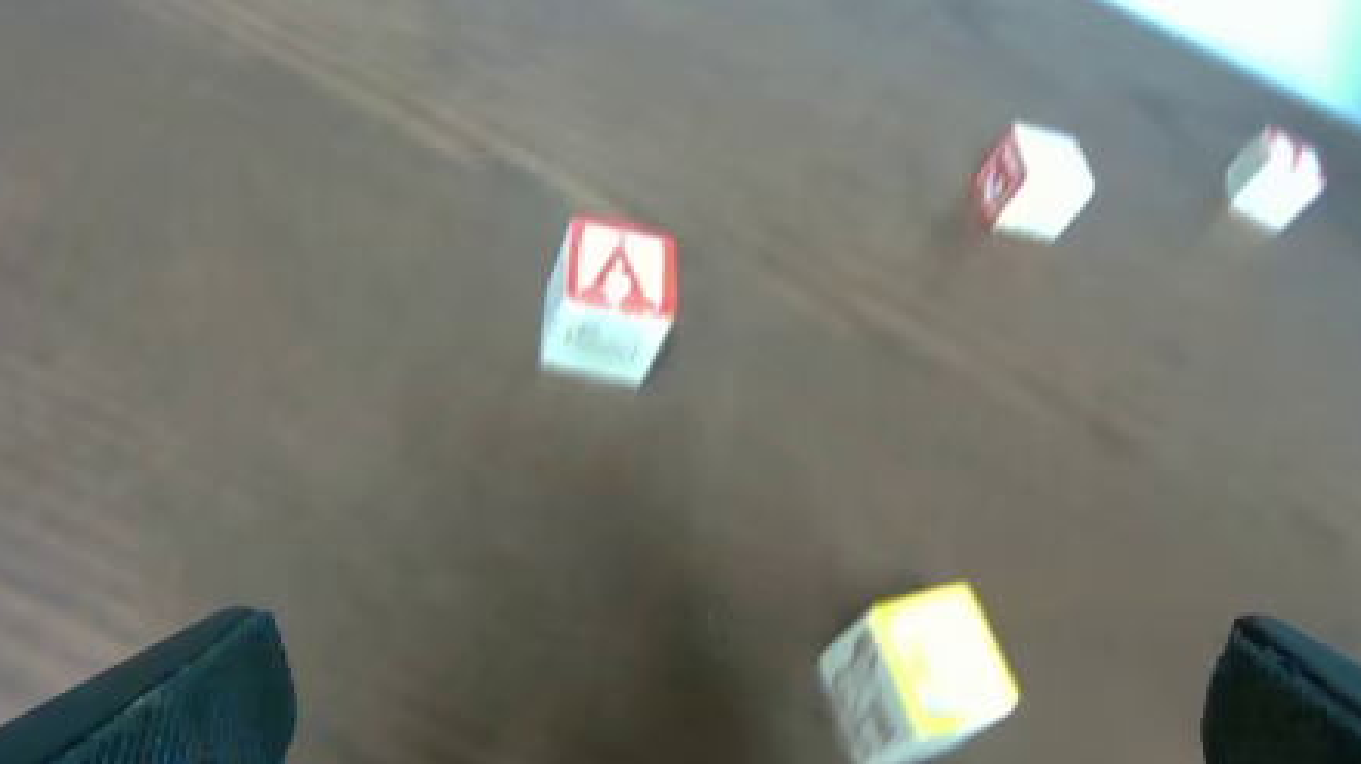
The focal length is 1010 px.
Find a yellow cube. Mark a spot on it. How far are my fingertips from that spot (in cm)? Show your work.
Where the fingertips would meet: pixel (732, 666), depth ≈ 9.5 cm
Yellow cube: pixel (920, 675), depth ≈ 22.5 cm
Ahead = object depth − fingertip depth = 22.5 − 9.5 = 13.0 cm
Right of the fingertips ≈ 4.1 cm
Down from the fingertips ≈ 4.8 cm
Distance = √(ahead² + right² + down²) = √(13.0² + 4.1² + 4.8²) = 14.5 cm
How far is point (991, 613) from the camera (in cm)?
28.1
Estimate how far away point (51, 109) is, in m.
0.270
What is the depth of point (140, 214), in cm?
26.1
